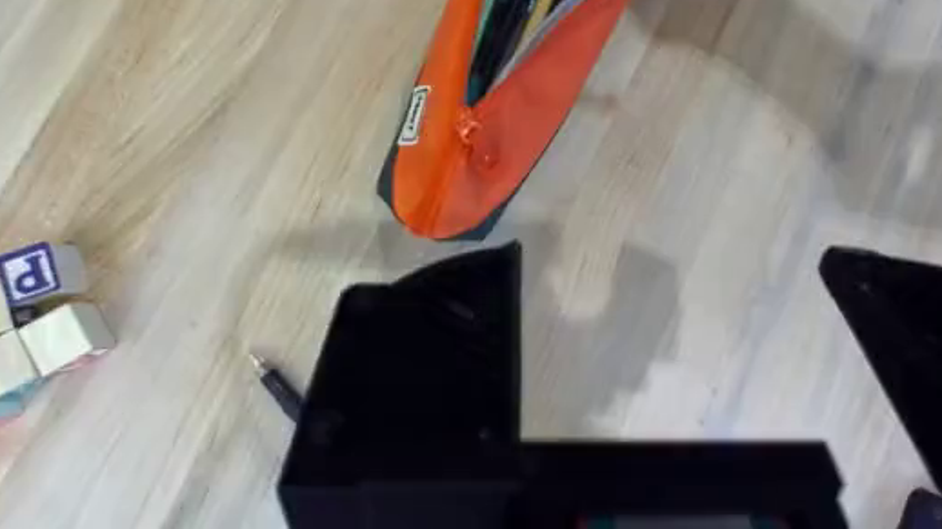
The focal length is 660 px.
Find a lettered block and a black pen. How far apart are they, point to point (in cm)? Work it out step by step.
Lettered block: at (42, 268), depth ≈ 37.2 cm
Black pen: at (284, 393), depth ≈ 39.9 cm
Offset across the image ≈ 14.8 cm
Depth offset = 39.9 − 37.2 = 2.7 cm
Total distance = √(offset across the image² + depth offset²) = √(14.8² + 2.7²) = 15.0 cm
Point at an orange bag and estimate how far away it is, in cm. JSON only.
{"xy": [466, 153], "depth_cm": 34.7}
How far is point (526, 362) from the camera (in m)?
0.424
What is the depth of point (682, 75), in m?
0.463
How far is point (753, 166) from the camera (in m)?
0.461
